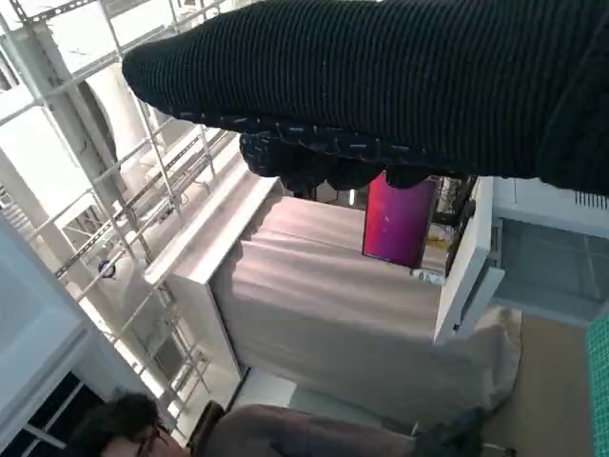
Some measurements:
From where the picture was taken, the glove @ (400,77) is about 6.3 cm away.
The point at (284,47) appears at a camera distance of 6.8 cm.
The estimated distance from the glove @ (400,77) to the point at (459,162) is 1.8 cm.
